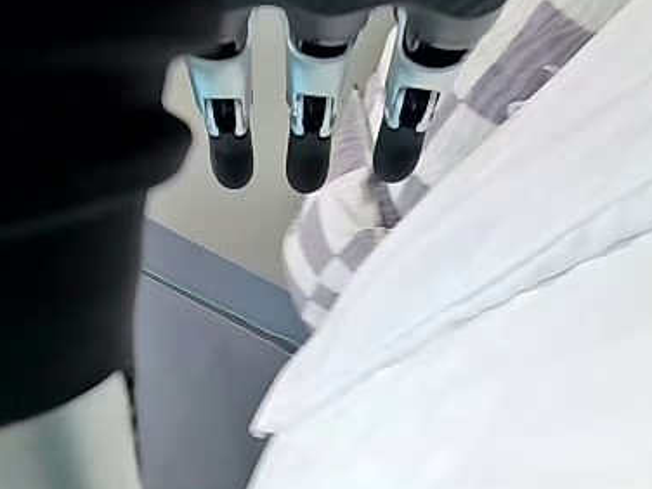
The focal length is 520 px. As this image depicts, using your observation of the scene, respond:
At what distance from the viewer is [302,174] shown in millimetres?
205

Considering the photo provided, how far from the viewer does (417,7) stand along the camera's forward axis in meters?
0.09

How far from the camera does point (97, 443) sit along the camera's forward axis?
5.9 centimetres

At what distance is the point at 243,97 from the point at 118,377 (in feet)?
0.41

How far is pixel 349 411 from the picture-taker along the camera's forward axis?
77.7 cm

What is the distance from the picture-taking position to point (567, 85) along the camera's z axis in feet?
1.97

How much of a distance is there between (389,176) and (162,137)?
0.470 ft

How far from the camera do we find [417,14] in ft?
0.39

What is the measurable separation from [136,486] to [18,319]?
0.03 meters

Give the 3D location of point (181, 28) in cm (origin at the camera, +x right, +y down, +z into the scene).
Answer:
(-1.6, -2.3, 5.7)

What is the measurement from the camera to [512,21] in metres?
0.82

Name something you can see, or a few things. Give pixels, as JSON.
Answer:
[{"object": "checked pillow", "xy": [512, 42]}]

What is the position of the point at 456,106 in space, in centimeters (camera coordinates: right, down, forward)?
(22.6, -23.8, 98.1)

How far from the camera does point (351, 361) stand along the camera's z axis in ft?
2.65

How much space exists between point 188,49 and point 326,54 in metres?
0.11
